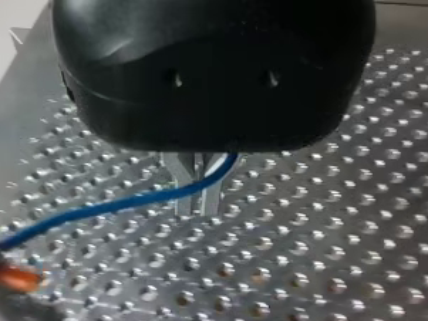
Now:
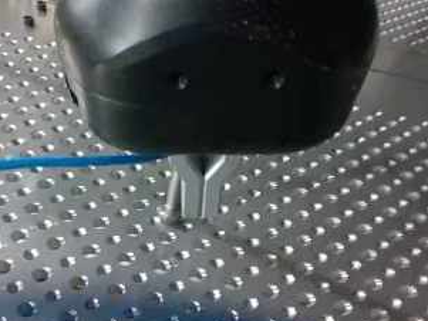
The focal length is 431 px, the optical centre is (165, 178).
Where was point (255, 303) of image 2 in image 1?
out of view
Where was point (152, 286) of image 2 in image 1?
out of view
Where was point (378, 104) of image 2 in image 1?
out of view
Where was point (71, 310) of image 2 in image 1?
out of view
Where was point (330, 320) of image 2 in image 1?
out of view
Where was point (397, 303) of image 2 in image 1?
out of view
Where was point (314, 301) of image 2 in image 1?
out of view
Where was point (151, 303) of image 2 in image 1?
out of view
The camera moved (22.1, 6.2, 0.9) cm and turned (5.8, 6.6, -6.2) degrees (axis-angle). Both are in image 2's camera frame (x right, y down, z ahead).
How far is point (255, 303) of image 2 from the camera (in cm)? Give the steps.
Same point in image 1: out of view, so can't triangulate
Estimated depth ≈ 22.8 cm
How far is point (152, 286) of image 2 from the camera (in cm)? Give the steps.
Same point in image 1: out of view, so can't triangulate
Estimated depth ≈ 22.9 cm
